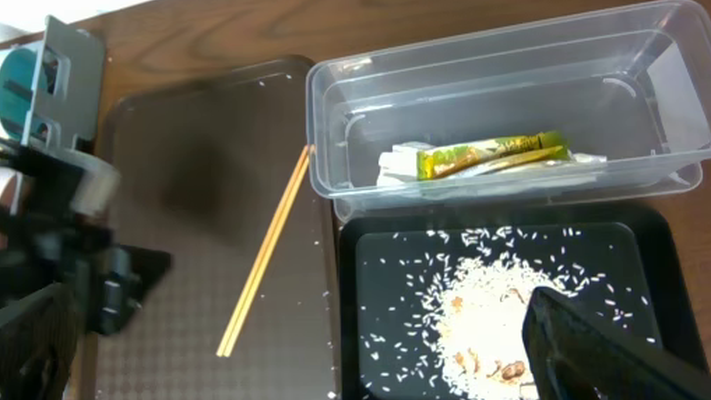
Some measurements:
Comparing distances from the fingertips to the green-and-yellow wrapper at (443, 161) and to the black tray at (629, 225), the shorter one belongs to the green-and-yellow wrapper.
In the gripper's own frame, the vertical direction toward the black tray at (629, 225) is down.
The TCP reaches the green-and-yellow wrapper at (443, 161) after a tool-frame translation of 13.8 cm to the right, 10.9 cm down and 31.8 cm forward.
